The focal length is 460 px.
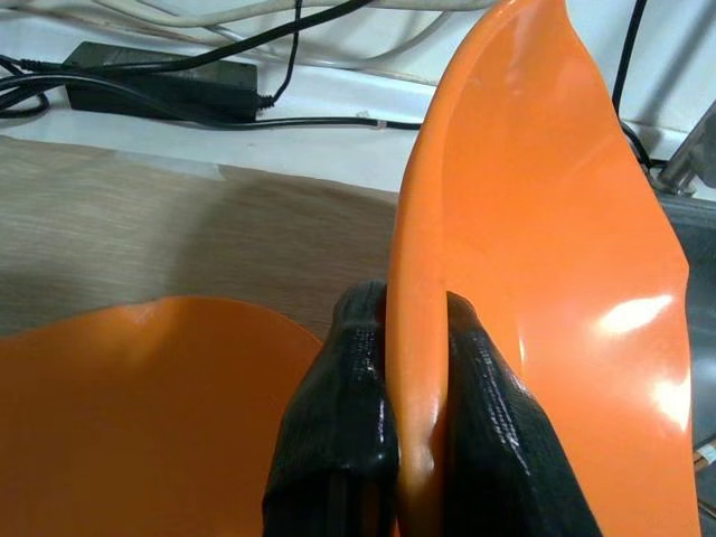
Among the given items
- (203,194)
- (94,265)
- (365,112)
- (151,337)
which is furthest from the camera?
(365,112)

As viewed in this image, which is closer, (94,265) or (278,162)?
(94,265)

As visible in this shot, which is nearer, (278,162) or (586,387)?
(586,387)

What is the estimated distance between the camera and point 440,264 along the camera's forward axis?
70mm

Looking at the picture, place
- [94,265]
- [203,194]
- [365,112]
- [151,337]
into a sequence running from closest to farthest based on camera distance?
[151,337] → [94,265] → [203,194] → [365,112]

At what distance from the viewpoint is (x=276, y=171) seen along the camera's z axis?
317mm

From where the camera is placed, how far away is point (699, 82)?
0.437m

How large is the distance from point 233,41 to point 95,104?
0.361 ft

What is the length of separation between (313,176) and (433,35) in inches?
7.03

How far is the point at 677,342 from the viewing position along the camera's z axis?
0.202 m

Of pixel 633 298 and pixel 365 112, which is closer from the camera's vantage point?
pixel 633 298

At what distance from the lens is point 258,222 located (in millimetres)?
268

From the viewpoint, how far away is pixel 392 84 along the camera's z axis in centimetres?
40.6

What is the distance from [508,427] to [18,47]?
428 millimetres

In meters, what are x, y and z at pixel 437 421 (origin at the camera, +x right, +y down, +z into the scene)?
(0.011, 0.021, 0.061)

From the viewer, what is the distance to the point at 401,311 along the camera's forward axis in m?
0.066

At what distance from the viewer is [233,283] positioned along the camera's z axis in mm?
226

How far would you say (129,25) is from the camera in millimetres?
338

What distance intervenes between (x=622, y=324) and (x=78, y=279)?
0.252 metres

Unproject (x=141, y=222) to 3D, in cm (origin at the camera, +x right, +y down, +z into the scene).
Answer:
(-11.9, -2.5, 24.5)

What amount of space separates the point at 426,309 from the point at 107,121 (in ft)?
1.100

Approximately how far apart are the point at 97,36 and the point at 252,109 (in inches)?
5.06

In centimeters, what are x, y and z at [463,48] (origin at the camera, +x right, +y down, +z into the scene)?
(2.1, -4.4, 9.0)
